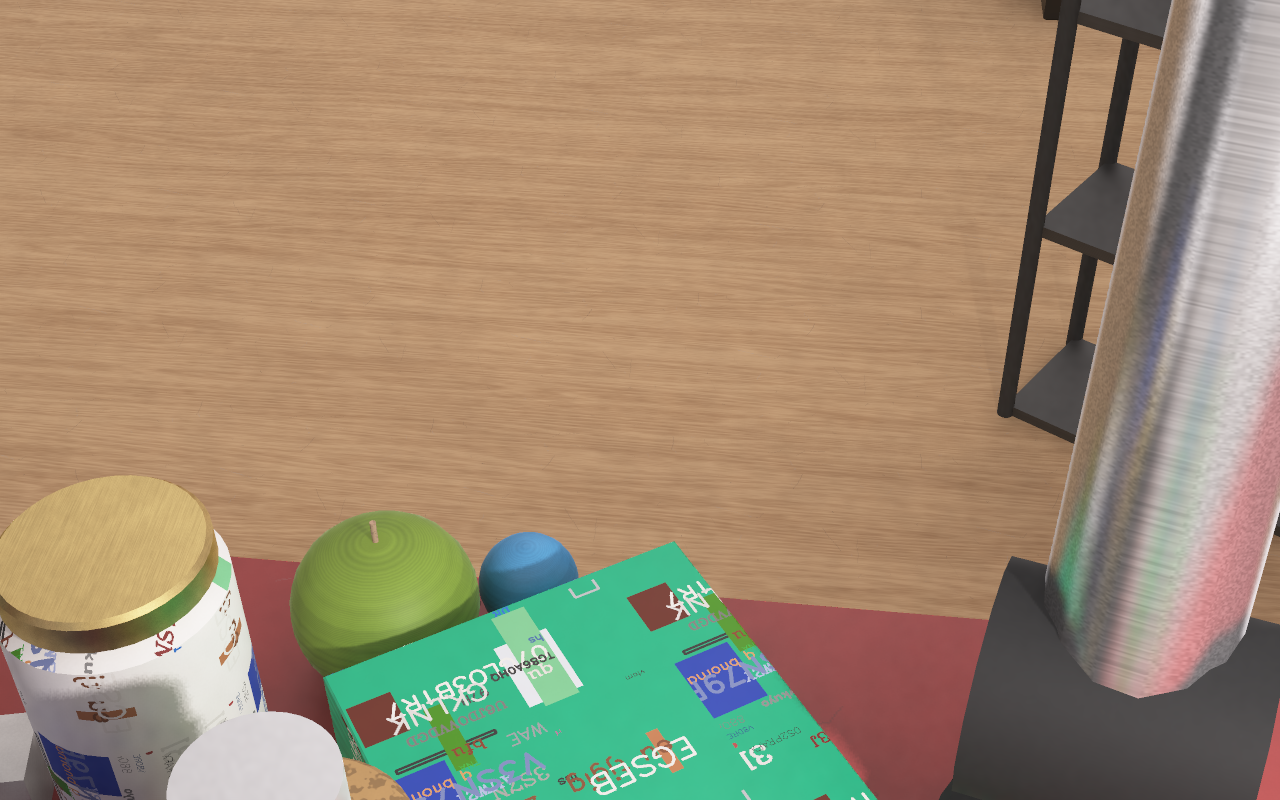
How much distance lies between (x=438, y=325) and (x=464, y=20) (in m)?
0.893

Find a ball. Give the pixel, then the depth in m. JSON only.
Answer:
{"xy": [523, 569], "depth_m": 0.687}

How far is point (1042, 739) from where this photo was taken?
19.83 inches

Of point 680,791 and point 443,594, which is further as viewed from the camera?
point 443,594

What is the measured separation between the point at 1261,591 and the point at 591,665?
139.7 cm

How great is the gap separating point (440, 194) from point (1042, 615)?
204.2 centimetres

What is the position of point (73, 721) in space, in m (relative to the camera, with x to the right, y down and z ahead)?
(-0.196, 0.111, 0.574)

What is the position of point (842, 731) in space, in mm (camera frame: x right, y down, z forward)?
(82, 134, 670)

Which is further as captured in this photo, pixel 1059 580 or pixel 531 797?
pixel 531 797

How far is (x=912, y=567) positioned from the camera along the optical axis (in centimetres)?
186.1

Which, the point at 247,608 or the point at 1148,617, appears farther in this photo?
the point at 247,608

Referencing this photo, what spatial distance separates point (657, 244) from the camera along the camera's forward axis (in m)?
2.365

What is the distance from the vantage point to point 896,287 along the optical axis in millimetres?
2275

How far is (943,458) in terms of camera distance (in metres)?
2.002

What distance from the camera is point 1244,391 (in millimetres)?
455

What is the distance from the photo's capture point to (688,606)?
0.643 m

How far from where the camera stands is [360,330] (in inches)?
87.38

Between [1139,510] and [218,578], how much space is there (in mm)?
314
